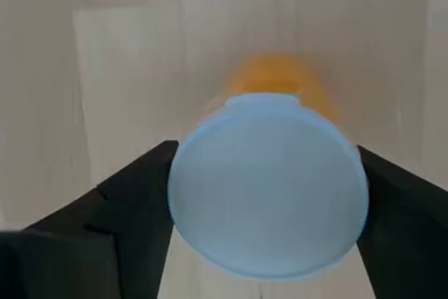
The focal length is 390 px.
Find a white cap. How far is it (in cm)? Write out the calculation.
Location: (269, 180)
Endpoints: (202, 124), (337, 260)
Apparent size = √((337 - 202)² + (260 - 124)²) = 192 px
Physical size ≈ 4.3 cm
Distance from the camera = focal length · physical size / apparent size = 390 · 4.3 / 192 = 8.7 cm
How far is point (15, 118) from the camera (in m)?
0.175
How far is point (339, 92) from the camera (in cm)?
15.4
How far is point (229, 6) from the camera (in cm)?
15.4
